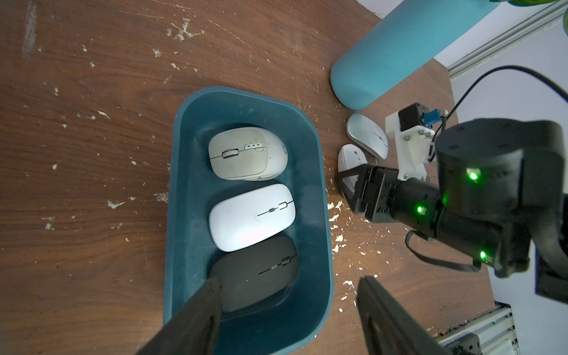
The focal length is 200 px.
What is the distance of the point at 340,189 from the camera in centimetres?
31.9

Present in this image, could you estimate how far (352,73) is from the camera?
0.331 metres

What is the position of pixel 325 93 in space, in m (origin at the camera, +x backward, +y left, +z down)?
(-0.367, -0.072, -0.141)

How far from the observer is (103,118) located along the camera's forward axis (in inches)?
8.00

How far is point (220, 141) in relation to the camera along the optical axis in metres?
0.222

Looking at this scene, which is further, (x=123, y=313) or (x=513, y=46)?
(x=513, y=46)

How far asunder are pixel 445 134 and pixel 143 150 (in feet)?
0.959

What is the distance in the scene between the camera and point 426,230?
0.221m

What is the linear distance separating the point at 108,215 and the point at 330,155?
11.70 inches

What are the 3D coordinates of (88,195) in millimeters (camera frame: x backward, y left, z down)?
(-187, 186, 18)

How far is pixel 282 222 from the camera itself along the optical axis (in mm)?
249

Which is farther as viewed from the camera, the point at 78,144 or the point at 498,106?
the point at 498,106

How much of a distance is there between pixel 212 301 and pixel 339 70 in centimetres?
36.8

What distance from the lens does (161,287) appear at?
20.0cm

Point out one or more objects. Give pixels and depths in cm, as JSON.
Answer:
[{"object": "silver mouse", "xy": [367, 135], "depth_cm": 36.9}, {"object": "white mouse", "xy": [252, 216], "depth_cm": 22.5}, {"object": "storage box", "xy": [176, 215], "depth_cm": 16.4}, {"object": "black mouse", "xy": [255, 274], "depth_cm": 21.8}, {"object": "beige mouse", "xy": [245, 153], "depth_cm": 22.5}]

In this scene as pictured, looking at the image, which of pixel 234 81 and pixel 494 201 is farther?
pixel 234 81

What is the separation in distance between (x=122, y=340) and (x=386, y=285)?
14.48 inches

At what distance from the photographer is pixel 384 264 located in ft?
1.167
